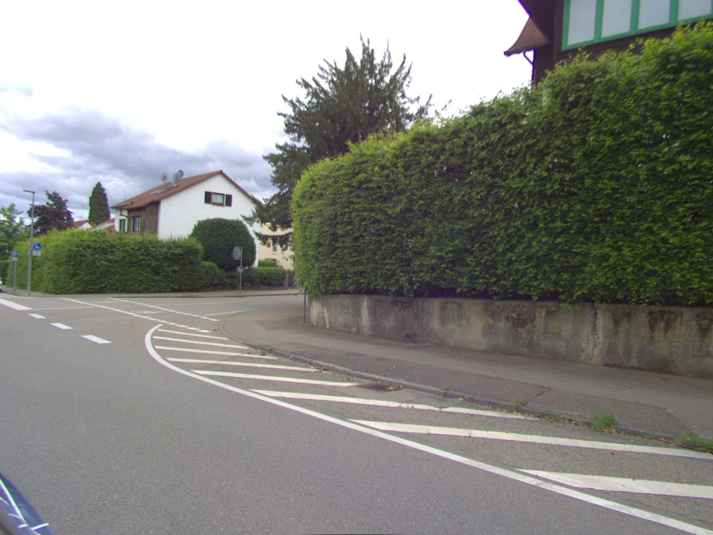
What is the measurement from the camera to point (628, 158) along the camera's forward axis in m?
6.64

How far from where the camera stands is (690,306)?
21.5 ft

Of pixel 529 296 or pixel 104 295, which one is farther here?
pixel 104 295

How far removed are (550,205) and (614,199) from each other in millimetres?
951

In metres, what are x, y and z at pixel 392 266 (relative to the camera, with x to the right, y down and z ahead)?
(0.80, -0.02, 9.96)

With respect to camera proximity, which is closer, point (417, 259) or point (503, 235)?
point (503, 235)

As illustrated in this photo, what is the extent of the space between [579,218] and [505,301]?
201cm

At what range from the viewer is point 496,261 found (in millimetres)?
8265

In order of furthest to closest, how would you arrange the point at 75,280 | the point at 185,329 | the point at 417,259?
the point at 75,280 > the point at 185,329 > the point at 417,259

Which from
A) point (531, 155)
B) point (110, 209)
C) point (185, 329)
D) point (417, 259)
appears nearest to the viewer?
point (531, 155)

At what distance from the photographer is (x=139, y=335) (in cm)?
1166

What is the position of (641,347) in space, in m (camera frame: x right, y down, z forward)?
(4.50, 1.23, 7.03)

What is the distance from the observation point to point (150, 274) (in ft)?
90.6

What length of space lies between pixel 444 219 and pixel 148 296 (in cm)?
2319

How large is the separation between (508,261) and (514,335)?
1.36m

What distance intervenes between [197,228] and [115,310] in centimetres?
1364

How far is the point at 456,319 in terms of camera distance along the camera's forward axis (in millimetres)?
9085

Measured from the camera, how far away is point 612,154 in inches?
265

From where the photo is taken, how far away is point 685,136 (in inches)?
242

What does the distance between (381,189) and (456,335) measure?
11.5ft

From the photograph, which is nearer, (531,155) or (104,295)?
(531,155)

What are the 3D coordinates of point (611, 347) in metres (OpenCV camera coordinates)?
(4.15, 1.28, 7.25)

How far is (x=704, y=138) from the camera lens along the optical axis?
629 centimetres
